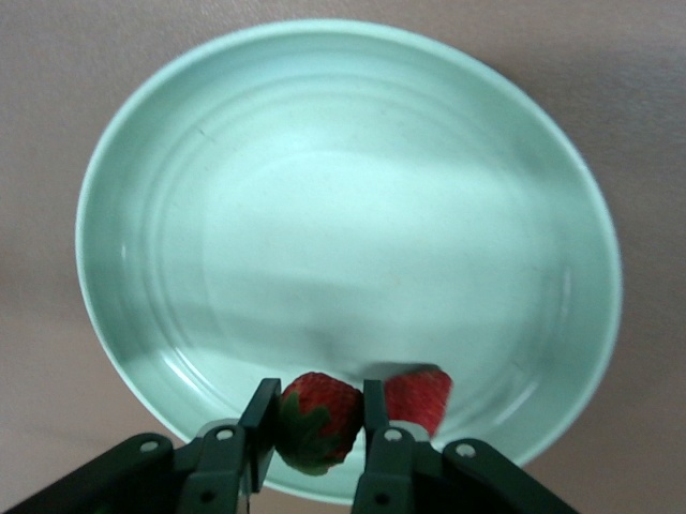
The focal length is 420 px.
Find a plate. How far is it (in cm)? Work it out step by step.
Pixel: (161, 140)
Endpoints: (77, 217), (618, 257)
Size in pixels = √((618 − 77)² + (257 − 217)²) = 542 px
Actual size ≈ 18.4 cm
Depth = focal length × actual size ÷ size in pixels = 420 × 18.4 ÷ 542 = 14.3 cm
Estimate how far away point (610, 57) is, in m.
0.128
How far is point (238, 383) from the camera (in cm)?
19.9
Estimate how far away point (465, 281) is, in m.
0.161
